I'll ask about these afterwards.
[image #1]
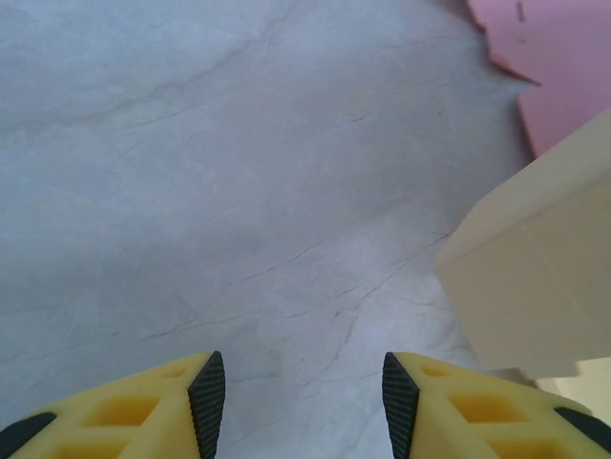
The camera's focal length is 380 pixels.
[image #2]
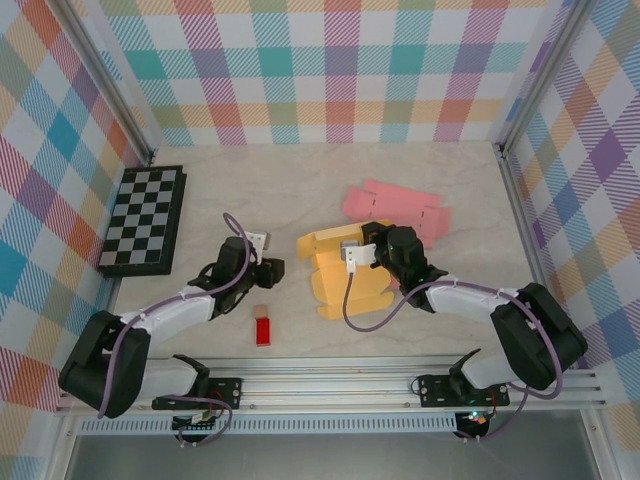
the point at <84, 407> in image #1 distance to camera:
6.4 cm
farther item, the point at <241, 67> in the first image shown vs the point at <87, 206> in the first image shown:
the point at <241, 67> in the first image shown
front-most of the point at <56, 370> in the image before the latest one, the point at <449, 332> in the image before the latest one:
the point at <56, 370> in the image before the latest one
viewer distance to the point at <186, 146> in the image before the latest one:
18.0 cm
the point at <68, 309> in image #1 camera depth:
14.3 cm
